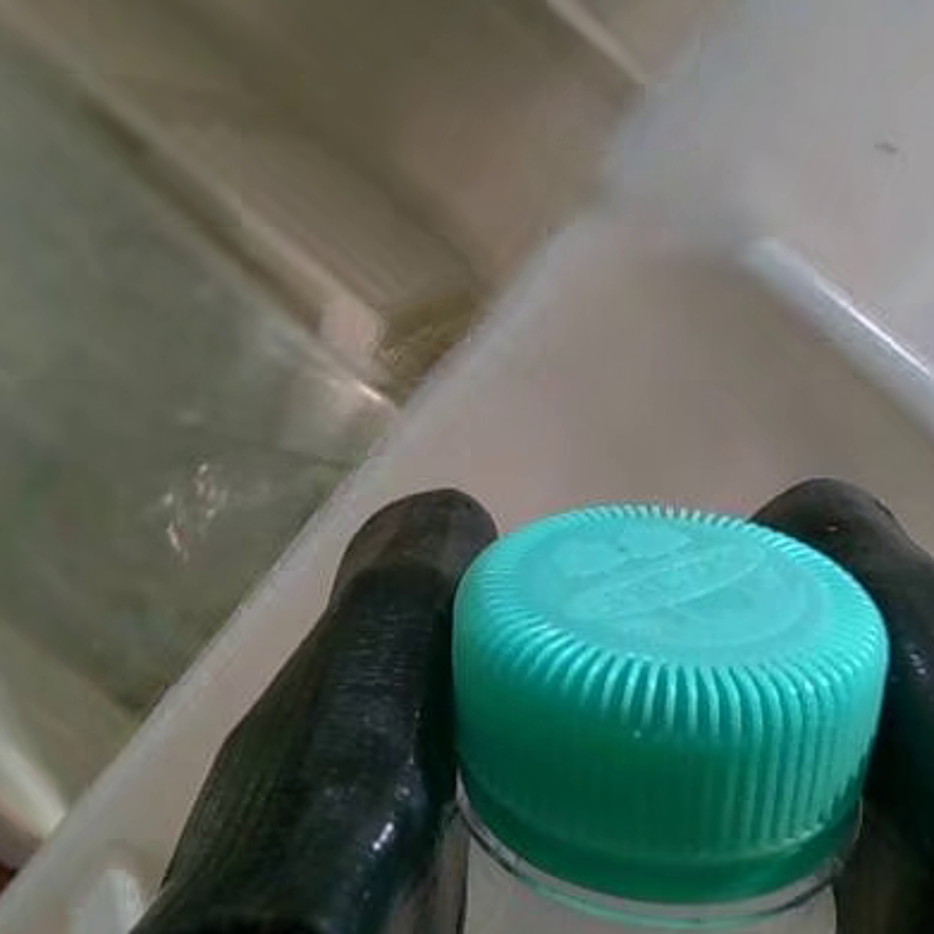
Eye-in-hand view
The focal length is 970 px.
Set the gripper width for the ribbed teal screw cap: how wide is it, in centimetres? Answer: Approximately 2.7 cm.
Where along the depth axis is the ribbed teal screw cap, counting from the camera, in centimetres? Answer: Maybe 5.9 cm.
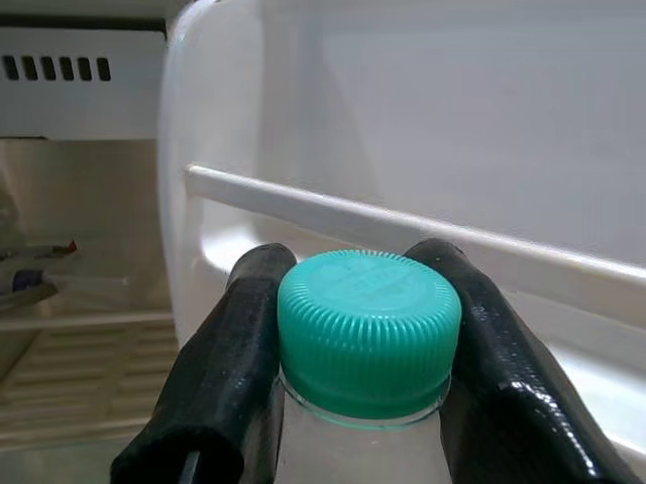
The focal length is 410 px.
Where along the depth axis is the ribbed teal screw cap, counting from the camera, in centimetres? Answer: Maybe 6.0 cm.
